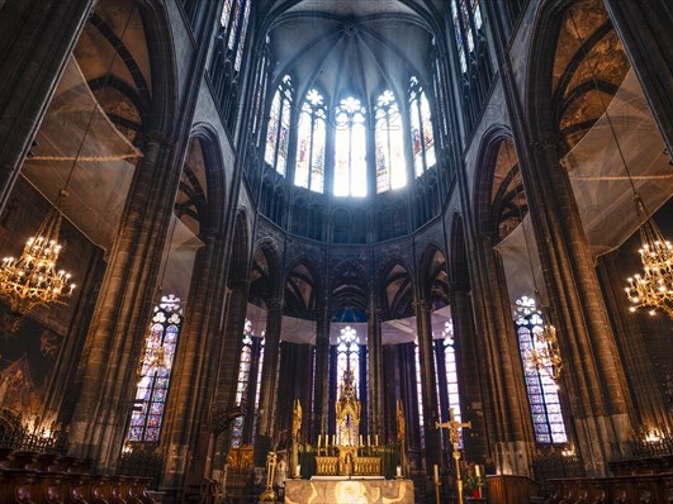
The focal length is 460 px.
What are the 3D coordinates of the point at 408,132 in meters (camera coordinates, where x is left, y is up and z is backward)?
(-4.60, 7.60, -28.91)

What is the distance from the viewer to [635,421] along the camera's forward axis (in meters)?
13.4

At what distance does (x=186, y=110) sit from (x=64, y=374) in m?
10.5

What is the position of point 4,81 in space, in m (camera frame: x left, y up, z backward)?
(4.95, 2.55, -7.00)

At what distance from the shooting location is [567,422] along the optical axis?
2167 cm

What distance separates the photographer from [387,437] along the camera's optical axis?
78.6ft

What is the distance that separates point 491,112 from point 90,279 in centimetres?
1656

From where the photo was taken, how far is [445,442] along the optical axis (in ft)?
82.6

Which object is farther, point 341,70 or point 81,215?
point 341,70

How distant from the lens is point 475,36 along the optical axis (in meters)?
18.6

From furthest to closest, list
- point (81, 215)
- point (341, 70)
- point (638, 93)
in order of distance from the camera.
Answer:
point (341, 70) > point (81, 215) > point (638, 93)

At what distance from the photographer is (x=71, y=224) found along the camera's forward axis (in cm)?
1746

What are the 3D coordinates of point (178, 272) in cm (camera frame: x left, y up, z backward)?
(668, -88, -1957)

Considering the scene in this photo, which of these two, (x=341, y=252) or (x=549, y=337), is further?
(x=341, y=252)

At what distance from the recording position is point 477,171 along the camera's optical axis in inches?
705

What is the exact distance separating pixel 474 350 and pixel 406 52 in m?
19.7

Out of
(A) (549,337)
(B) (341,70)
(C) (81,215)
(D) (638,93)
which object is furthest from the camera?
(B) (341,70)

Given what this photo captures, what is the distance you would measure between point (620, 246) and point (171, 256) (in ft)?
57.8

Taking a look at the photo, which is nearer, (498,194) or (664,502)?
(664,502)

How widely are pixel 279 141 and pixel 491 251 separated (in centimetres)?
1542

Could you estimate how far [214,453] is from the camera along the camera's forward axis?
17.2m

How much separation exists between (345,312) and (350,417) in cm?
1947

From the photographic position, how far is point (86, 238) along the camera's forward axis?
18.3 m
